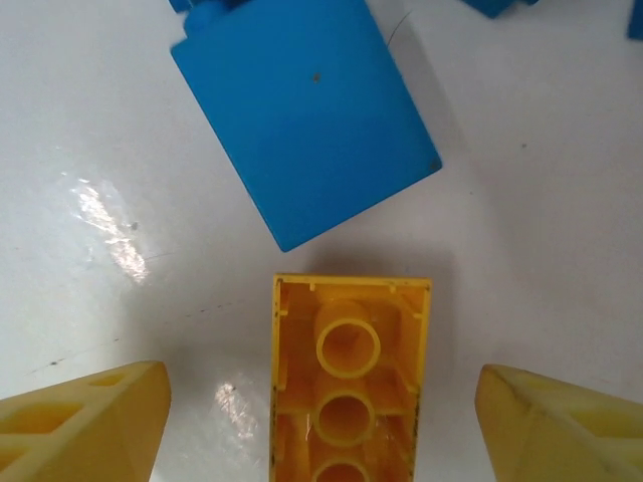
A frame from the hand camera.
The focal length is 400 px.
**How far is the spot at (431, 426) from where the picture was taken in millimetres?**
Roughly 110 mm

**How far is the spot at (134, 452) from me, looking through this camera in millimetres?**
Roughly 78 mm

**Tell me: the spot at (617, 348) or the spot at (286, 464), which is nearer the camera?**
The spot at (286, 464)

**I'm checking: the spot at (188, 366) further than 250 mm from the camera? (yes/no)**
No

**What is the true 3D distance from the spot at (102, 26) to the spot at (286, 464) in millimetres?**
Roughly 108 mm

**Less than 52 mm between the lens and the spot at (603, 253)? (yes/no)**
No

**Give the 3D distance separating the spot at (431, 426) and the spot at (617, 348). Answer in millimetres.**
Roughly 56 mm

